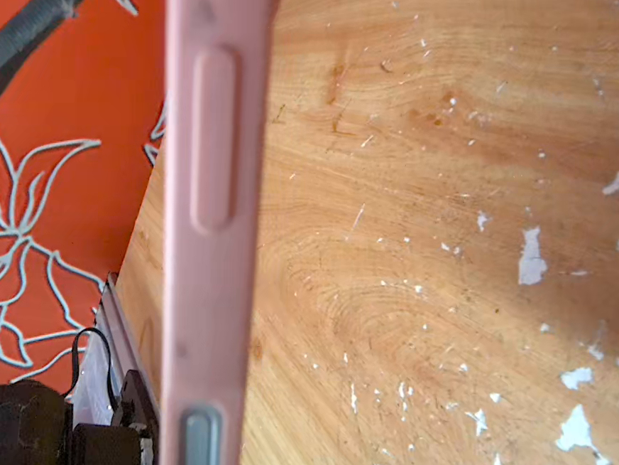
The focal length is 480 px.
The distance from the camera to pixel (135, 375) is 46.3 cm.
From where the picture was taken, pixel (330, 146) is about 30.2 cm away.
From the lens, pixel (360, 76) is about 29.6 cm away.
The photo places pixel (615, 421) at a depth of 16.6 cm.
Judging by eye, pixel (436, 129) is 24.3 cm from the camera.
